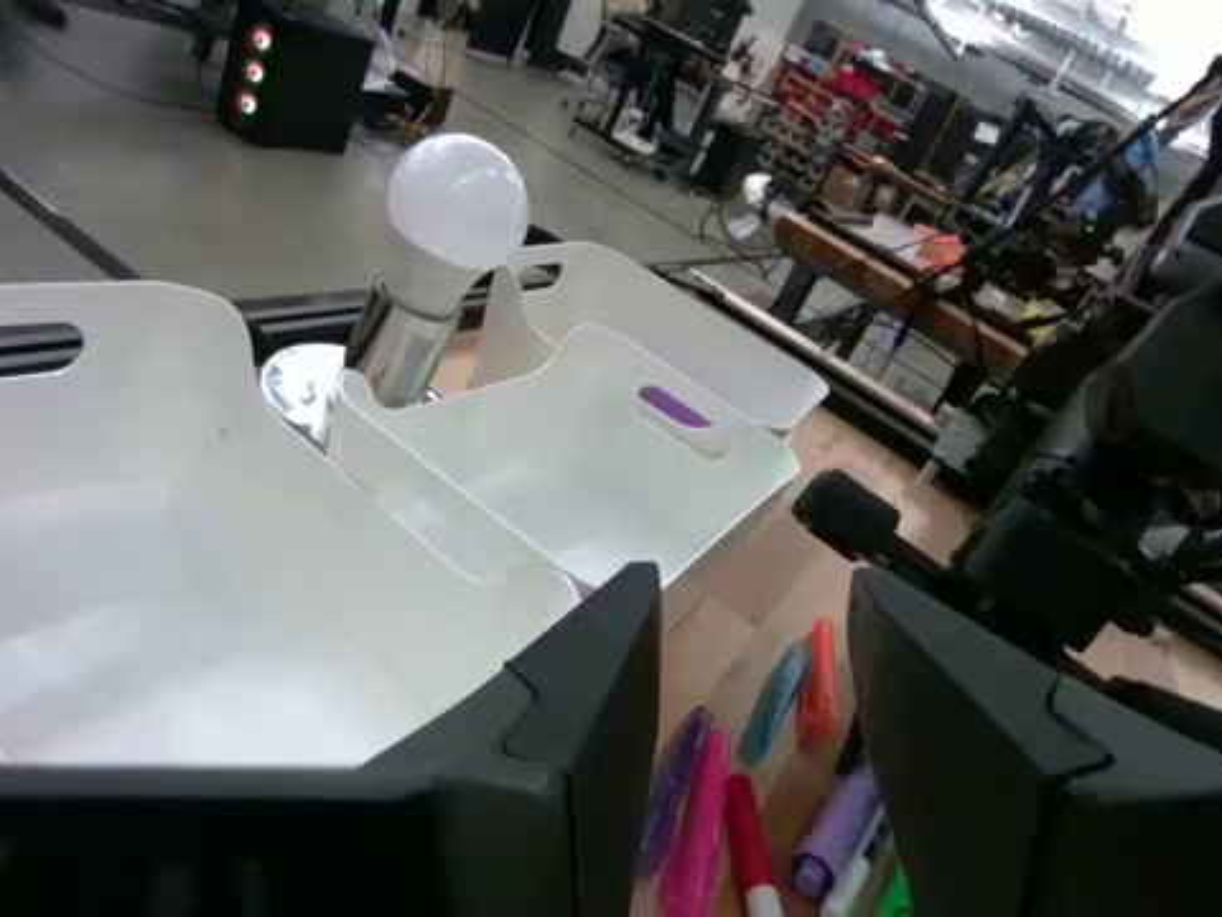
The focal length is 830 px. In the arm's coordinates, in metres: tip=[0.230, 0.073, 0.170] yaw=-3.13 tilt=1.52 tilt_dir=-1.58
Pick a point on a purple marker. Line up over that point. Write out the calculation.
Purple marker: pixel (675, 775)
Going straight down, the gripper lands: below the image
Error right in the image: about 0.056 m
Error up in the image: about 0.145 m
Image right, in the arm's axes = (cos(yaw), sin(yaw)) = (cos(-3.13), sin(-3.13)) = (-1.000, -0.012)
Image up, in the arm's axes = (-sin(yaw), cos(yaw)) = (0.012, -1.000)
Move = error right * image right + error up * image up = 0.056 * (-1.000, -0.012) + 0.145 * (0.012, -1.000) = (-0.054, -0.146) m
Goal = tip + move = (0.230, 0.073) + (-0.054, -0.146) = (0.176, -0.073) m
Length of the move = sqrt((-0.054)^2 + (-0.146)^2) = 0.156 m
Lined up before the move (within 0.02 m)? 0.156 >= 0.02, so no
